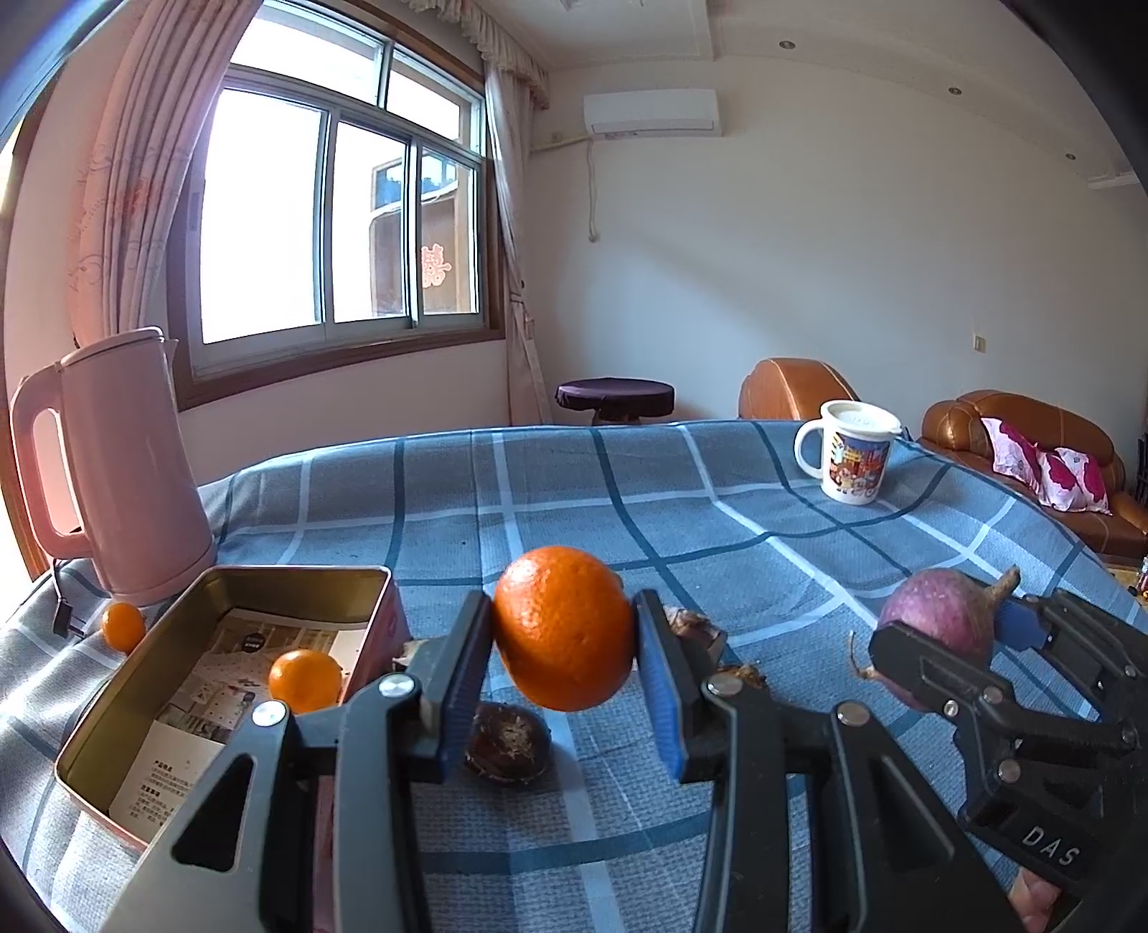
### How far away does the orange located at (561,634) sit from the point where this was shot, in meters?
0.101

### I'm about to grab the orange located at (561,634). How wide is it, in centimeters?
3.6

